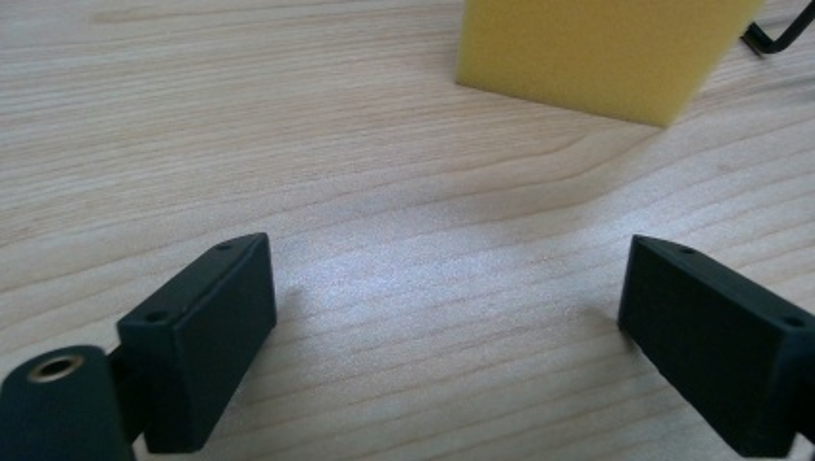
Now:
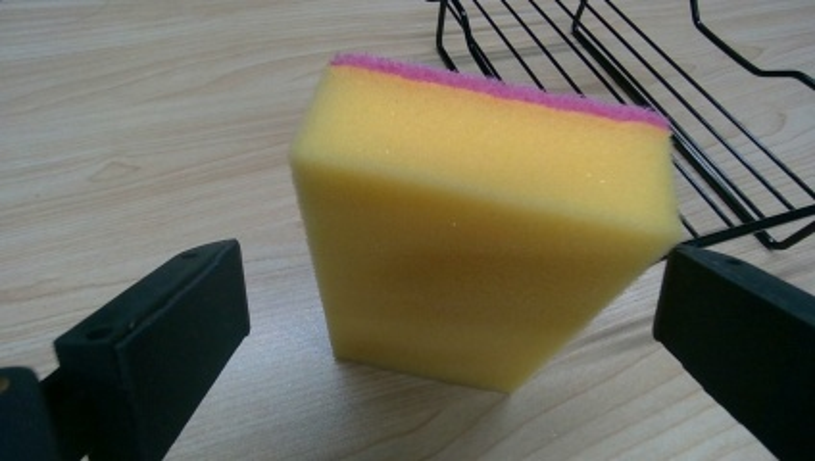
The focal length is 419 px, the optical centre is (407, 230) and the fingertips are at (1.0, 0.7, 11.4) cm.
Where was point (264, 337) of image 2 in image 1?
[372, 62]
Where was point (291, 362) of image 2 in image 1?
[405, 84]
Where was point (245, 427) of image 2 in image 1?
[356, 135]
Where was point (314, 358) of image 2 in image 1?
[431, 83]
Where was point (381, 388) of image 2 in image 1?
[511, 113]
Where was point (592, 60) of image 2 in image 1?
out of view
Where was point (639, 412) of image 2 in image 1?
out of view
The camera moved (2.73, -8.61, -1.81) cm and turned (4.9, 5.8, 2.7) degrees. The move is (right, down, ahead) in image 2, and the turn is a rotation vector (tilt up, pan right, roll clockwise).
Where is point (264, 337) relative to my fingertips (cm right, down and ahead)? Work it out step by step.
Match in image 1: (372, 62)
Lens distortion: small
Without the rotation = (372, 62) rotated by (-4.9, -5.8, -2.7) degrees = (323, 103)
Parallax in y = 103 - 337 = -234 px
Pixels from centre = 103 - 230 = -127 px
Depth = (focal length * move down - pixels from centre * move ahead) / parallax = (419 * (-8.61) - (-127) * (-1.81)) / (-234) = (-3607.59 - 229.87) / (-234) = -3837.46 / (-234) = 16.4 cm
Right of the camera = (x - centre x) * depth / focal length = (264 - 407) * 16.4 / 419 = -5.6 cm
Down from the camera = (y - centre y) * depth / focal length = (337 - 230) * 16.4 / 419 = 4.2 cm
From the fingertips = (right, down, depth) - fingertips = (-5.6, 4.2, 16.4) - (1.0, 0.7, 11.4) = (-6.6, 3.5, 5.0) cm
Between the fingers? no
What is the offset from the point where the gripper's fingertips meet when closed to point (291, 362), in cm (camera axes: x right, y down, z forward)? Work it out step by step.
Match in image 1: (405, 84)
Lens distortion: small
Without the rotation = (405, 84) rotated by (-4.9, -5.8, -2.7) degrees = (357, 124)
Parallax in y = 124 - 362 = -238 px
Pixels from centre = 124 - 230 = -106 px
Depth = (focal length * move down - pixels from centre * move ahead) / parallax = (419 * (-8.61) - (-106) * (-1.81)) / (-238) = (-3607.59 - 191.86) / (-238) = -3799.45 / (-238) = 16.0 cm
Right of the camera = (x - centre x) * depth / focal length = (291 - 407) * 16.0 / 419 = -4.4 cm
Down from the camera = (y - centre y) * depth / focal length = (362 - 230) * 16.0 / 419 = 5.0 cm
From the fingertips = (right, down, depth) - fingertips = (-4.4, 5.0, 16.0) - (1.0, 0.7, 11.4) = (-5.4, 4.3, 4.6) cm
Between the fingers? no
